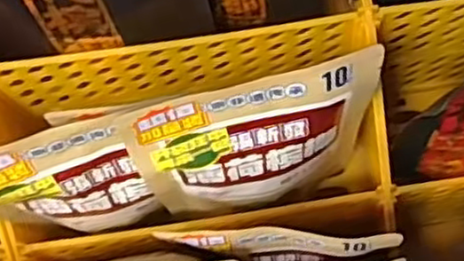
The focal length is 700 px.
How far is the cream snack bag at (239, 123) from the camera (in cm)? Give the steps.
Opposite edges: (128, 150), (380, 82)
Real size ≈ 16.2 cm
Size in the image = √((380 - 128)² + (150 - 82)²) = 261 px
Depth = focal length · real size / size in the image = 700 · 16.2 / 261 = 43.4 cm
